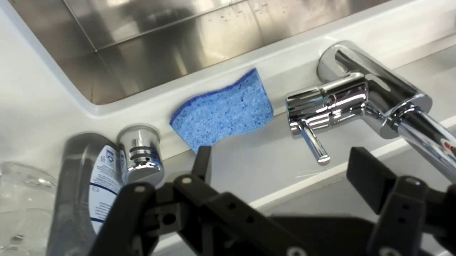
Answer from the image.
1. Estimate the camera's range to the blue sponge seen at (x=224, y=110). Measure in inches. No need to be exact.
11
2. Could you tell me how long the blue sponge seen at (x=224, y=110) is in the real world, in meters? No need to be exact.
0.11
